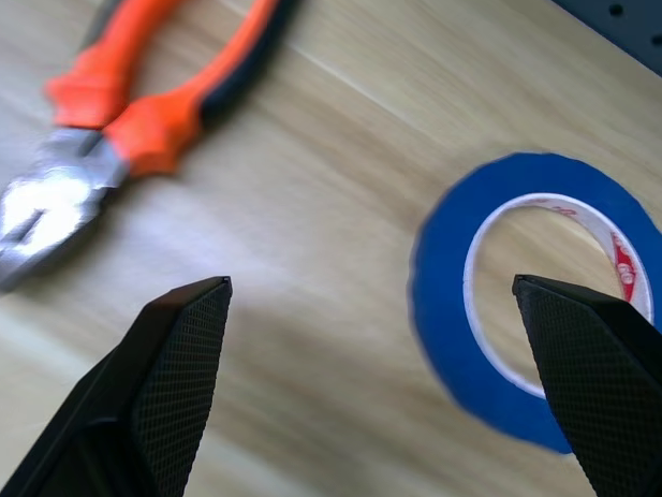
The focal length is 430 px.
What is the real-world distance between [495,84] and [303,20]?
8.4cm

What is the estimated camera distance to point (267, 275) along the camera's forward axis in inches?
5.54

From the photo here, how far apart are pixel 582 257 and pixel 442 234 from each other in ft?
0.21

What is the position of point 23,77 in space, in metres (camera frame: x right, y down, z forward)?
(-0.097, -0.054, 0.132)

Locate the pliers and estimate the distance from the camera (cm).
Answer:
[120,112], 13.0 cm

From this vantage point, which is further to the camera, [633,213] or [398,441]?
[633,213]

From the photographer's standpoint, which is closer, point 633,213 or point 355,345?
point 355,345

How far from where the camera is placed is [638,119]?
0.631ft

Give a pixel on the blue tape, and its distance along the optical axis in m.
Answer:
[444,282], 0.151 m

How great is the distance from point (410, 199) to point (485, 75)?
0.229 feet

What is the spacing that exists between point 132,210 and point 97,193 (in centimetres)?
1.1

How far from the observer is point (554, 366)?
0.09 meters

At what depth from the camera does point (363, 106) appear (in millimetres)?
162

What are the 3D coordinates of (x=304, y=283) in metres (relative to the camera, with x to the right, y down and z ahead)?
(-0.009, 0.012, 0.142)

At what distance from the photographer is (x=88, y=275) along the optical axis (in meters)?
0.12

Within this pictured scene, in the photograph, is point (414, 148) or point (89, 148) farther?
point (414, 148)

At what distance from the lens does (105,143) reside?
0.408 ft

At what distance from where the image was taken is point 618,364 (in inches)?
2.59

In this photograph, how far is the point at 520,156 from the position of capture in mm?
173
